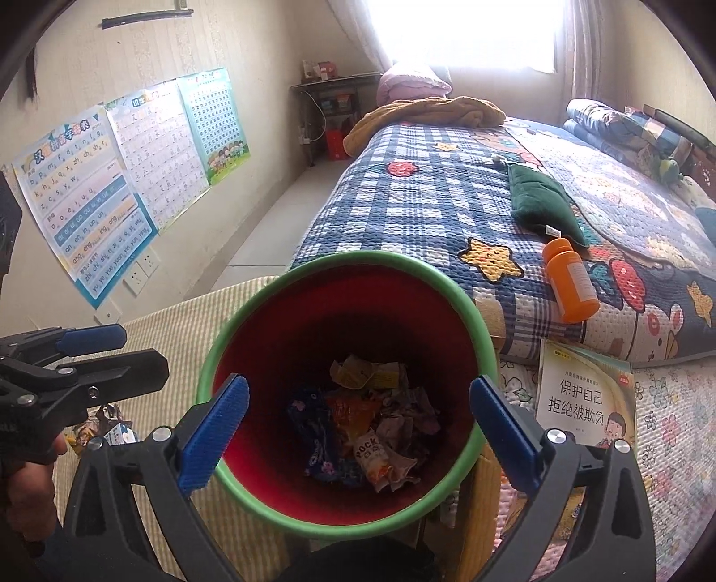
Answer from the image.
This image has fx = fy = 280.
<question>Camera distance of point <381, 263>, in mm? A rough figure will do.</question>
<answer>approx. 242 mm</answer>
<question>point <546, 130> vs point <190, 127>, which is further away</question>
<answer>point <546, 130></answer>
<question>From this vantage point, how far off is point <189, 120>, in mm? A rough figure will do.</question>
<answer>approx. 835 mm</answer>
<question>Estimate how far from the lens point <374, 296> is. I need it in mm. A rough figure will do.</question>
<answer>approx. 283 mm</answer>
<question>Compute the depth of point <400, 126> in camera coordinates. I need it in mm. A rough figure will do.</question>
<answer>approx. 951 mm</answer>
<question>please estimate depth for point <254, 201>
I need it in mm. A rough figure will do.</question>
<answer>approx. 1448 mm</answer>
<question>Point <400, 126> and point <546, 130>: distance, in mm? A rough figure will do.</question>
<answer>approx. 942 mm</answer>
